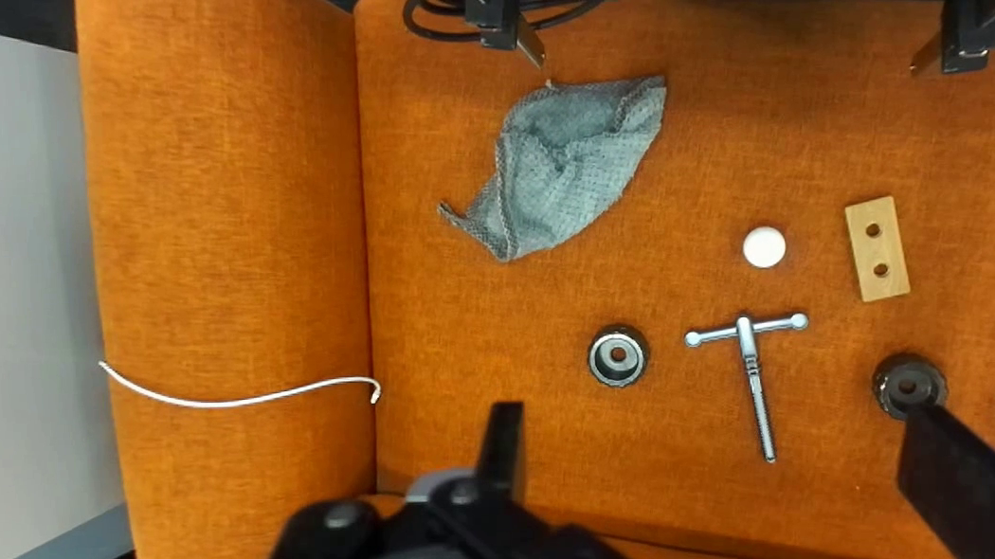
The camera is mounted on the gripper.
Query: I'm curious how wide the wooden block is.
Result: Somewhere near 40 mm.
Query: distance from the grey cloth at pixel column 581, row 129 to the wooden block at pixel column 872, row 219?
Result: roughly 273 mm
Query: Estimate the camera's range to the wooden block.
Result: The depth is 615 mm.
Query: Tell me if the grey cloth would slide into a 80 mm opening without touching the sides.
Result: Nope.
